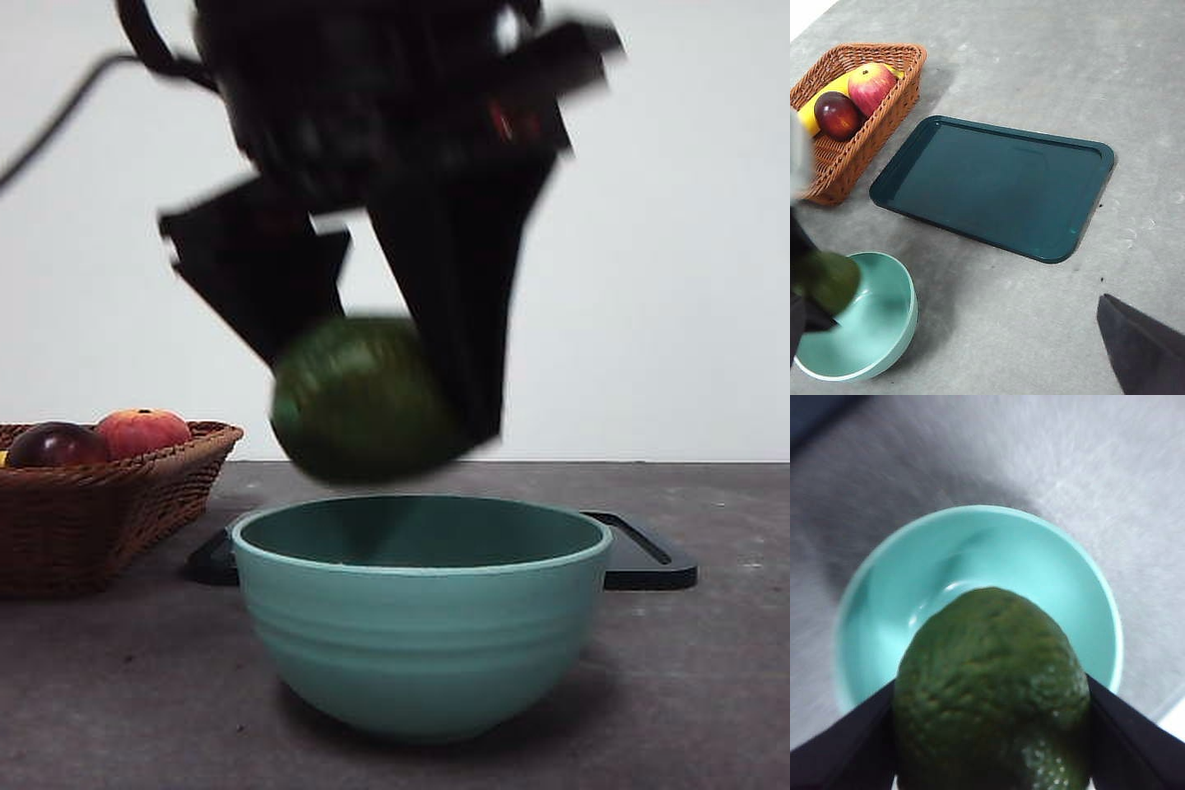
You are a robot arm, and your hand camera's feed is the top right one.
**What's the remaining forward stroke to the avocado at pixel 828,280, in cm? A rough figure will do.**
16 cm

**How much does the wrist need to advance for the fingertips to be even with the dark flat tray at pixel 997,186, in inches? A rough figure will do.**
13 in

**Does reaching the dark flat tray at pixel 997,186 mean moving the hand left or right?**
Right

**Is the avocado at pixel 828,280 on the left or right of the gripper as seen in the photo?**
Left

